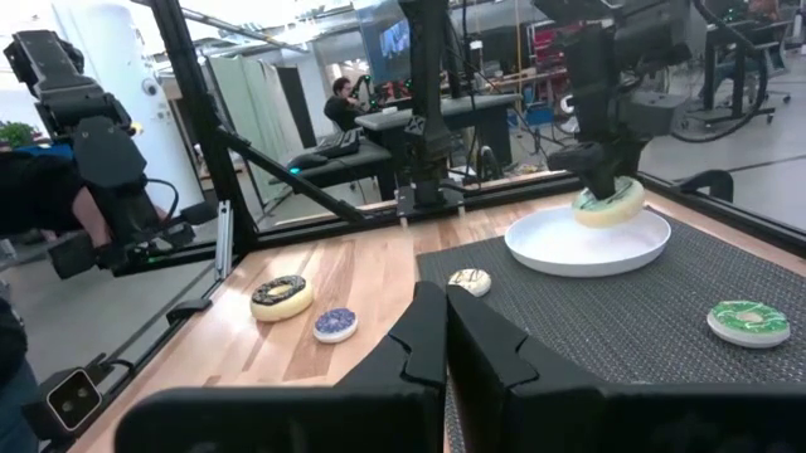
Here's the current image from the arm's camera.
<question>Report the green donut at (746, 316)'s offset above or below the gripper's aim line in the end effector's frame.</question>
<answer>12.3 cm down</answer>
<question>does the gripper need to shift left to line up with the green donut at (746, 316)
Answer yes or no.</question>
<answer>no</answer>
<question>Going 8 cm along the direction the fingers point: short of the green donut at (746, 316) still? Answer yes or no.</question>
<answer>yes</answer>
